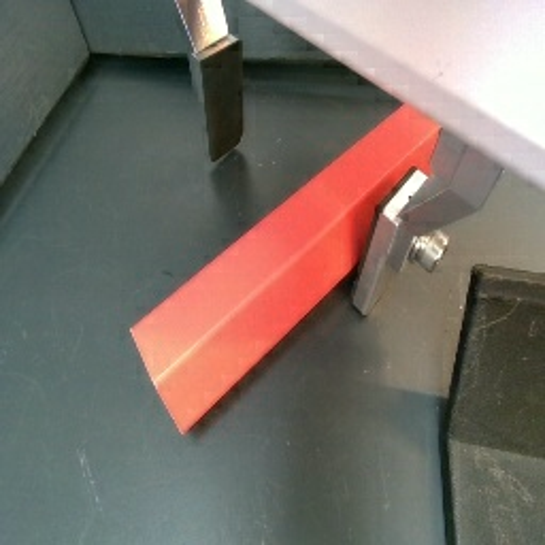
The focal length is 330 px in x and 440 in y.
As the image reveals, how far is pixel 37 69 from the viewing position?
7.38 inches

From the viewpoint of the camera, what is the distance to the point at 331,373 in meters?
0.12

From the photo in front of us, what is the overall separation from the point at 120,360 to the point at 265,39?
0.15 metres

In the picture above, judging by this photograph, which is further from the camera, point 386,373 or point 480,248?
point 480,248

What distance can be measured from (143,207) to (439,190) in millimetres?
129

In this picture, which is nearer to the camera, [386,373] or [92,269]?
[386,373]

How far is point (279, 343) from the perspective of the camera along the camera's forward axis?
0.13m

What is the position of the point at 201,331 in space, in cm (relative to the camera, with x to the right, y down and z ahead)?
(-2.0, 1.3, 10.3)

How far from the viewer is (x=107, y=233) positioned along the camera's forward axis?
157 mm

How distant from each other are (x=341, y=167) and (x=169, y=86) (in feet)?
0.42

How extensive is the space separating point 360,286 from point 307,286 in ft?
0.07

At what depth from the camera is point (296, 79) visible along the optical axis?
201 mm

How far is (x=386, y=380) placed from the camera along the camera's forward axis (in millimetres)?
118

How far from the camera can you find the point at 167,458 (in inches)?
4.39

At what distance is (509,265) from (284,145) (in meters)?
0.11

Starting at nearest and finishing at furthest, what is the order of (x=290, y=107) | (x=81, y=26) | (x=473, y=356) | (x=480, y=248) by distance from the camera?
(x=473, y=356) < (x=480, y=248) < (x=290, y=107) < (x=81, y=26)

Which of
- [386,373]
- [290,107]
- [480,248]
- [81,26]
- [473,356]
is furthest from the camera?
[81,26]

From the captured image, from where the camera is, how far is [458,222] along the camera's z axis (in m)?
0.15

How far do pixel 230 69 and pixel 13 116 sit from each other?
0.392ft

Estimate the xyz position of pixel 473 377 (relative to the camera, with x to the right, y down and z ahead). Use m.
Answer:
(0.061, 0.023, 0.097)

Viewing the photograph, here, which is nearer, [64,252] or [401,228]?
[401,228]

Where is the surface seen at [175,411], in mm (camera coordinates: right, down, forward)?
(-28, 32, 103)

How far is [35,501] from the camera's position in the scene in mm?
108
